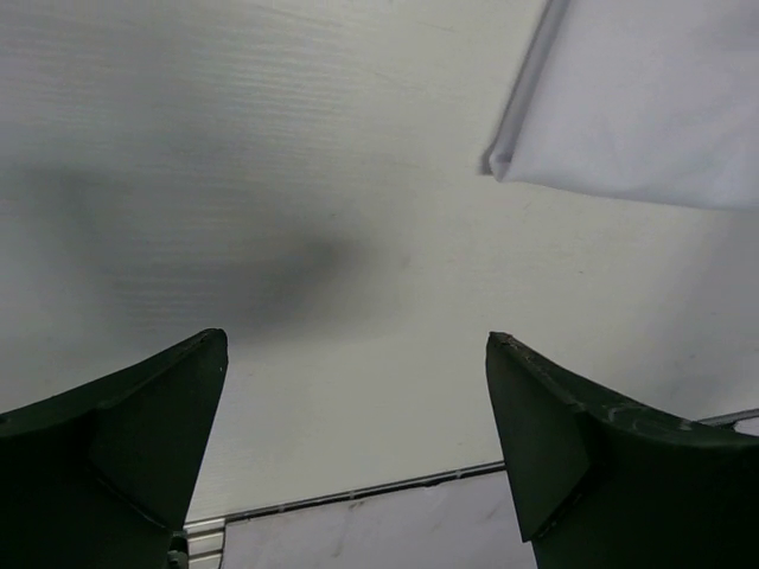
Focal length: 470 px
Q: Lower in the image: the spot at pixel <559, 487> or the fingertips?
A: the spot at pixel <559, 487>
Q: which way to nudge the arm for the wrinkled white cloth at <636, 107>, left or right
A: right
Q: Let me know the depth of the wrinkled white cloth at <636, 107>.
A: around 225 millimetres
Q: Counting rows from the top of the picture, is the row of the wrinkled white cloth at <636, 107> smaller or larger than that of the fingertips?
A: smaller
